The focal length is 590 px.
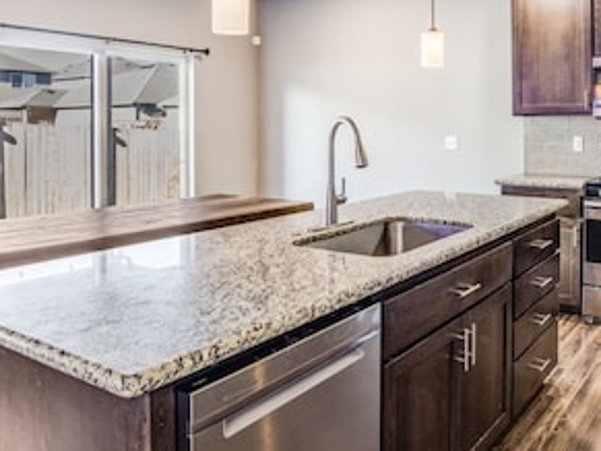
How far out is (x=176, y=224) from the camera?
2.98m

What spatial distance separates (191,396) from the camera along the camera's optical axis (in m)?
1.10

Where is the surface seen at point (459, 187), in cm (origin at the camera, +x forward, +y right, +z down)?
(479, 134, -32)

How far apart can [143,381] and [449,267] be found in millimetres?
1081

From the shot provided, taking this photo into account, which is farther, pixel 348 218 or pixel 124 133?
pixel 124 133

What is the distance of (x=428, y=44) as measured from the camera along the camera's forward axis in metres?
2.71

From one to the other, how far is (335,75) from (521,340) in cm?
365

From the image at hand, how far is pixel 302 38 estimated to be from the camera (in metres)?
5.66

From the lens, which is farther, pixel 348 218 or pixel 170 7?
pixel 170 7

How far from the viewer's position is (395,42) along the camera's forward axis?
501cm

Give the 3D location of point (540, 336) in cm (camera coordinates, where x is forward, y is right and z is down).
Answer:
(261, 109, 49)

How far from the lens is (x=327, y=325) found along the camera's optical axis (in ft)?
4.56

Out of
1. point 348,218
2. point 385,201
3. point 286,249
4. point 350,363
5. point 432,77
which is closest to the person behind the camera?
point 350,363

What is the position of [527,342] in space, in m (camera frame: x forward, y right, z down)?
(2.47, 0.97, 0.49)

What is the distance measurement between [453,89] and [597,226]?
1731 millimetres

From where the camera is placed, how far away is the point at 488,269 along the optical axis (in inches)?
81.0

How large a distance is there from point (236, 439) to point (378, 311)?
497 mm

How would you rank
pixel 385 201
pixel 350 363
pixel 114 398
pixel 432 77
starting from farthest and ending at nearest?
pixel 432 77 → pixel 385 201 → pixel 350 363 → pixel 114 398

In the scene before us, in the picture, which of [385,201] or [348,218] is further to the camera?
[385,201]

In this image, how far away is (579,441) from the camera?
94.0 inches

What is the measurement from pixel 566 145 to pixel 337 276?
10.7 feet

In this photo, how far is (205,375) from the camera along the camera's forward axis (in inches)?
45.2

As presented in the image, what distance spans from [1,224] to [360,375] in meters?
2.33
